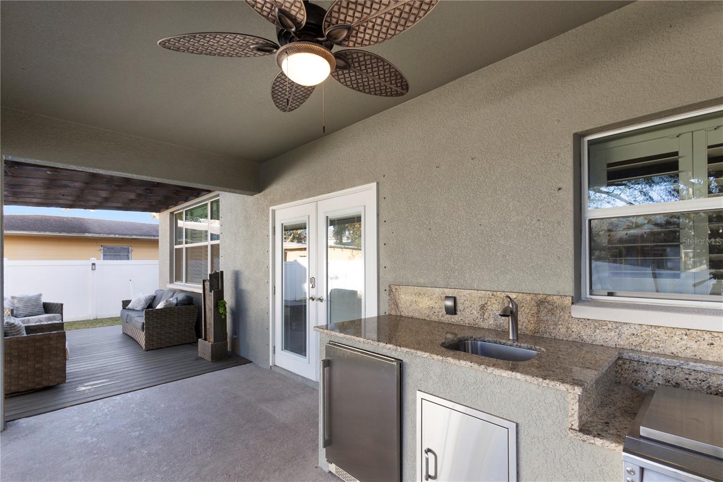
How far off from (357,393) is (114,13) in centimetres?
247

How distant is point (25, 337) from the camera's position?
3.70 metres

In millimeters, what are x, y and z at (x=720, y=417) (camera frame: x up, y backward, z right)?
(-583, -1113, 1185)

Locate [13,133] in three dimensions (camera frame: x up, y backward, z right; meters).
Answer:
(0.92, -2.89, -2.98)

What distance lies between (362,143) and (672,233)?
2.36m

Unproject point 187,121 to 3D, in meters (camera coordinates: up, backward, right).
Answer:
(1.11, -3.15, -1.63)

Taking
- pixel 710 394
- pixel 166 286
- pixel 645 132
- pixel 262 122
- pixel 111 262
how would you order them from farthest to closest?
pixel 111 262 → pixel 166 286 → pixel 262 122 → pixel 645 132 → pixel 710 394

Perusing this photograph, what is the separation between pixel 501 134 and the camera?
87.7 inches

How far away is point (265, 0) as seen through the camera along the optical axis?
3.68 ft

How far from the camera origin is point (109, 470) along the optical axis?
2369 mm

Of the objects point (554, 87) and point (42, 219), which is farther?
point (42, 219)

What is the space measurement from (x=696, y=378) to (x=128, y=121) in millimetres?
4325

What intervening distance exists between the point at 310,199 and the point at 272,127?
86 centimetres

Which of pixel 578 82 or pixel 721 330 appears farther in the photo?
pixel 578 82

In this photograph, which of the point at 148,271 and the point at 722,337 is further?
the point at 148,271

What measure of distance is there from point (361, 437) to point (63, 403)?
3.46 metres

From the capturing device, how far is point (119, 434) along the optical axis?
2.85m

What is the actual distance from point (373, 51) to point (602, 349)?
2.11 m

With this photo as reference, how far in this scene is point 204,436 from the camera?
2.81 metres

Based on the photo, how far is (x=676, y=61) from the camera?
1.62m

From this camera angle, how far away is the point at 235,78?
2414mm

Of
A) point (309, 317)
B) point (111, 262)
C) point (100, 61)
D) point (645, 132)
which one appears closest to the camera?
point (645, 132)

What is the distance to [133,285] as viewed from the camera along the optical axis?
32.3 feet
